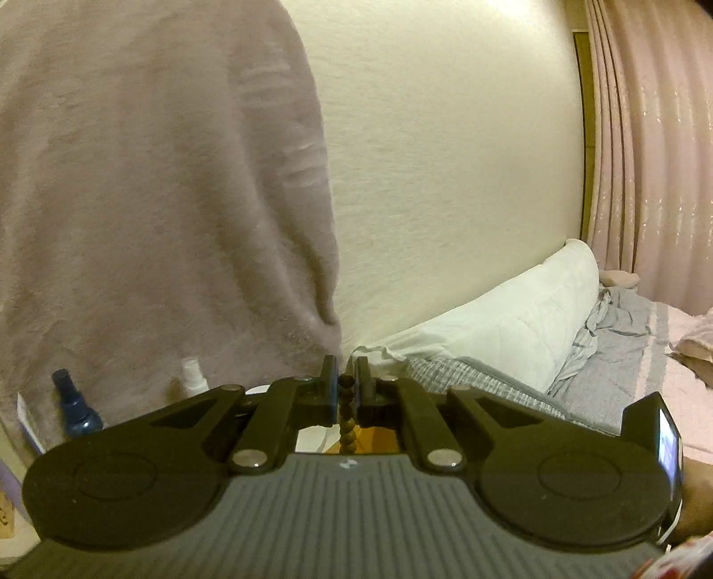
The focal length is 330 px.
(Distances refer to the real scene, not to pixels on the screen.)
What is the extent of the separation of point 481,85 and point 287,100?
572mm

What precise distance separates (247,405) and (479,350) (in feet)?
1.517

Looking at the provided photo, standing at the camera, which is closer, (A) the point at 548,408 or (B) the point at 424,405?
(B) the point at 424,405

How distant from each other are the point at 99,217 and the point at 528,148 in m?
1.092

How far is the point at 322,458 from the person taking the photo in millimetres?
60

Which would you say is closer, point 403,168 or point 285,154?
point 285,154

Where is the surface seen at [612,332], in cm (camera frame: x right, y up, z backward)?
(96.4, -18.3, -91.9)

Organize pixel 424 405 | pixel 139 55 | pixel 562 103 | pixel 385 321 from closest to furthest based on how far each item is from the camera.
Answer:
1. pixel 424 405
2. pixel 139 55
3. pixel 385 321
4. pixel 562 103

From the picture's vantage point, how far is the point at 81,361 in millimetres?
220

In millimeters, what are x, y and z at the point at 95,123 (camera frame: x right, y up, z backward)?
(-204, 128, -186)

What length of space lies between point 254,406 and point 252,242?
0.248 metres

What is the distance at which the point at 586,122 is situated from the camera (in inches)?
62.20

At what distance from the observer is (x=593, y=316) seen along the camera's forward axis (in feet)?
3.361

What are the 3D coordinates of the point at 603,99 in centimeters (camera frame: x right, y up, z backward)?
(159.2, 114.4, -137.5)

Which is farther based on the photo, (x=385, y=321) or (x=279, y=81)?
(x=385, y=321)

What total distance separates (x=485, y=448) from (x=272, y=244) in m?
0.295

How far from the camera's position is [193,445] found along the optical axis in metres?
0.060

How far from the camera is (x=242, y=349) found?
337 millimetres

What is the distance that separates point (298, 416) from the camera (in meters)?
0.090

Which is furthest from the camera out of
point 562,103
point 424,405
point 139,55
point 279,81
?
point 562,103

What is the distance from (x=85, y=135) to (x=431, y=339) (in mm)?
490

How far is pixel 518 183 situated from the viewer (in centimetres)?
86.0

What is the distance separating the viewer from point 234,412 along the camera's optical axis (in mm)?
81
